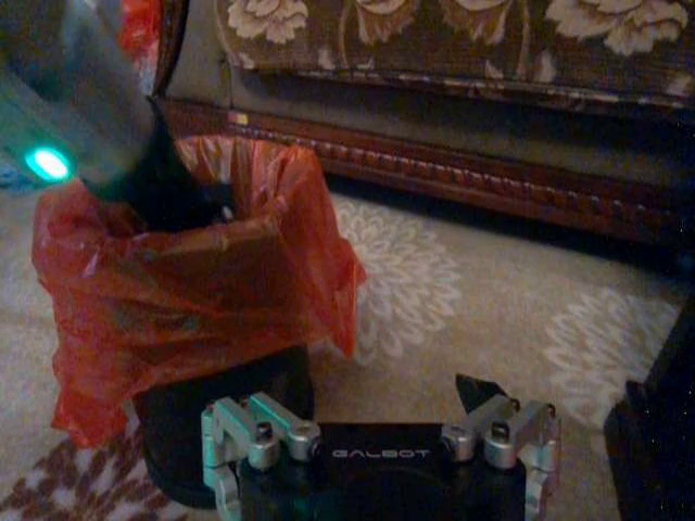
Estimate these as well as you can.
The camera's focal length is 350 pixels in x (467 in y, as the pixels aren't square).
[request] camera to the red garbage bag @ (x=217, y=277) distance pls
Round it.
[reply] 12 inches.
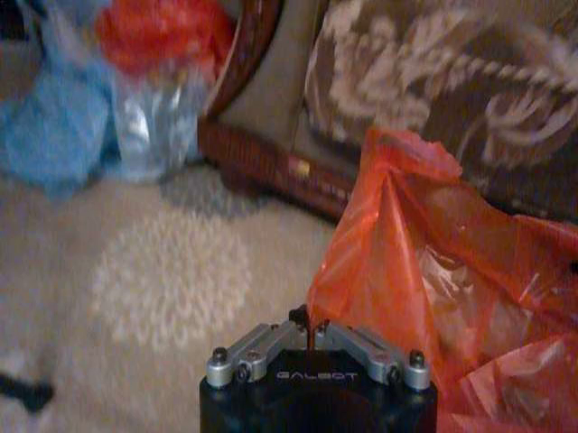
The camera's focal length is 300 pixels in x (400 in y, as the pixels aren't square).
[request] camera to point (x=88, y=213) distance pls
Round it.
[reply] 28 inches.
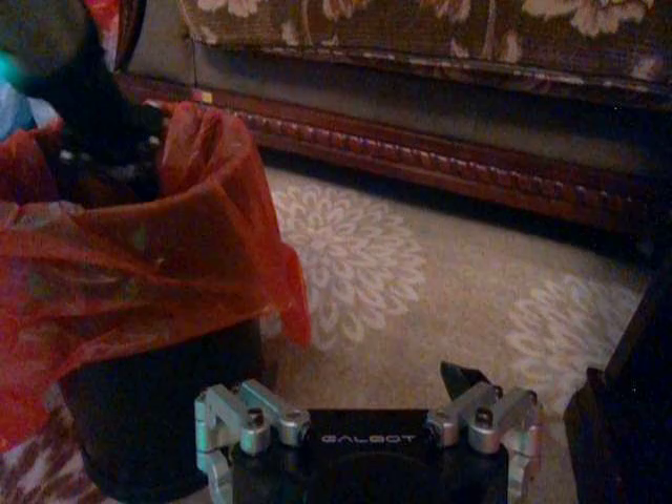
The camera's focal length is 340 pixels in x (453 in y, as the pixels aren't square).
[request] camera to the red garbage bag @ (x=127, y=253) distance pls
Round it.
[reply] 10 inches.
